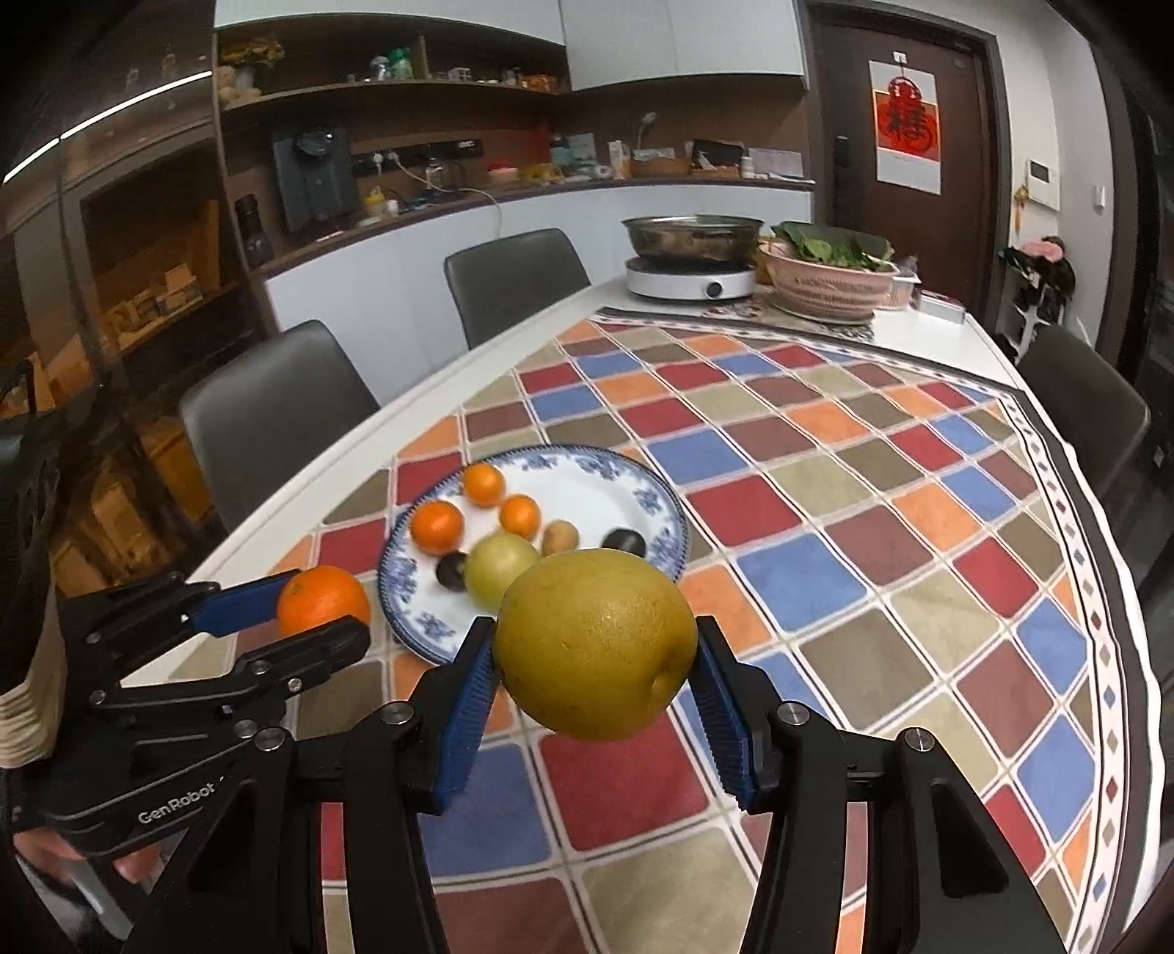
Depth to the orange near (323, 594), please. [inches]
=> 6 in
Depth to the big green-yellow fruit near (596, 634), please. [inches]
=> 4 in
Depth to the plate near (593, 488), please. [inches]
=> 14 in
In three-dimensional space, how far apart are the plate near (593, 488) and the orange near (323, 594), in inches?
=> 9 in
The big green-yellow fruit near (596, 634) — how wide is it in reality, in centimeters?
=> 5 cm
